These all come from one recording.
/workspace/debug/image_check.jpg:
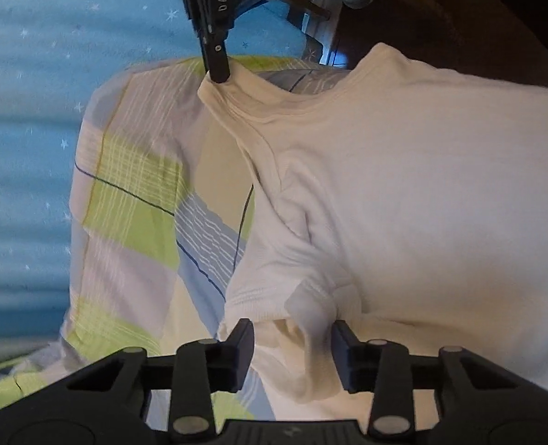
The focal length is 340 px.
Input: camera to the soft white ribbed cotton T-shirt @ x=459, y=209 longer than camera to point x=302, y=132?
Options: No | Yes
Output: No
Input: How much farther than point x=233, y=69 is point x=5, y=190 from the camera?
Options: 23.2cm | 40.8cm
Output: 23.2cm
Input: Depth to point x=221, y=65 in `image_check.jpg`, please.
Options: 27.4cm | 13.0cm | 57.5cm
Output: 27.4cm
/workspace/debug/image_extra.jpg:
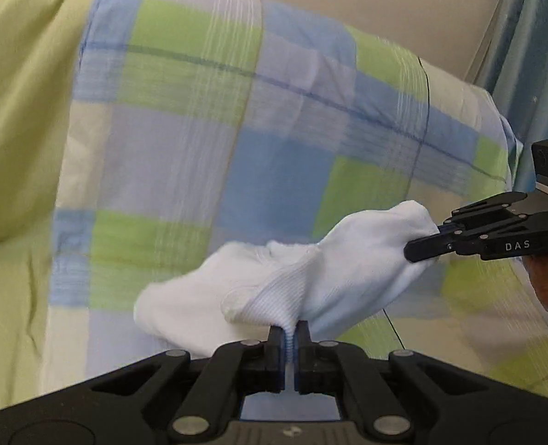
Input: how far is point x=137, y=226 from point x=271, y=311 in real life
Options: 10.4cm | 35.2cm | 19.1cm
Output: 35.2cm
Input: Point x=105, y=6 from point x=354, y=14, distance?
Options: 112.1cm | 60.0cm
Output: 60.0cm
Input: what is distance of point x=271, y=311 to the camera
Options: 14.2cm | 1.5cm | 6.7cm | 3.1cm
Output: 14.2cm
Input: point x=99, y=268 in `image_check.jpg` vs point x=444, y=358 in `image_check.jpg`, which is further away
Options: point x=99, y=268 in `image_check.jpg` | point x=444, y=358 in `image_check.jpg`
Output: point x=99, y=268 in `image_check.jpg`
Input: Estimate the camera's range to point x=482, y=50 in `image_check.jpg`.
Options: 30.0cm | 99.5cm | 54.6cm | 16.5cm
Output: 54.6cm
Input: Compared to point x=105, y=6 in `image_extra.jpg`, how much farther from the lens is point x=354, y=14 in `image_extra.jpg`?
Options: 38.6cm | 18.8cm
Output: 38.6cm
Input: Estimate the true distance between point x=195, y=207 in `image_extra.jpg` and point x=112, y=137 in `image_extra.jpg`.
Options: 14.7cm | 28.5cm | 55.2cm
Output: 14.7cm
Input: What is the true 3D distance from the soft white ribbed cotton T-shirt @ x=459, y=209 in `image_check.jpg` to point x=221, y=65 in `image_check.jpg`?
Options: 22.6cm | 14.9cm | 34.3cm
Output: 22.6cm
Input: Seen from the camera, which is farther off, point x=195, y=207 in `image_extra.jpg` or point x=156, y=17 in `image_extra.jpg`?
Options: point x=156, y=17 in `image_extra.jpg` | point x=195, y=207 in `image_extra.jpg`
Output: point x=195, y=207 in `image_extra.jpg`
